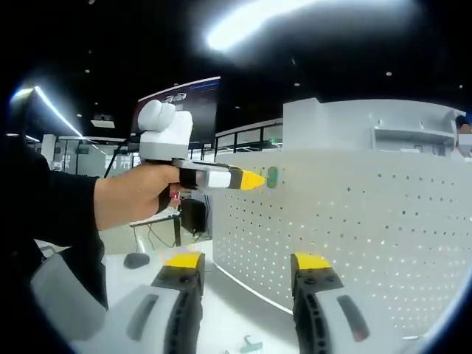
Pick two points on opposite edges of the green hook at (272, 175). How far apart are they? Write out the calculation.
Actual size ~ 4.6 cm
Opposite edges: (271, 188), (273, 166)
Size in pixels = sqrt((273 - 271)**2 + (188 - 166)**2) = 22 px
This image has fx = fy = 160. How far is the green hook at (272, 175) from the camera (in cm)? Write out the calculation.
Distance from the camera = focal length * actual size / size in pixels = 160 * 4.6 / 22 = 33.5 cm
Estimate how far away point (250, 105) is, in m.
3.286
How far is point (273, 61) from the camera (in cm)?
183.2
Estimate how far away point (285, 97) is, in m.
2.728
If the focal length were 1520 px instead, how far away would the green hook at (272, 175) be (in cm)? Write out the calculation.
Distance from the camera = focal length * actual size / size in pixels = 1520 * 4.6 / 22 = 317.8 cm
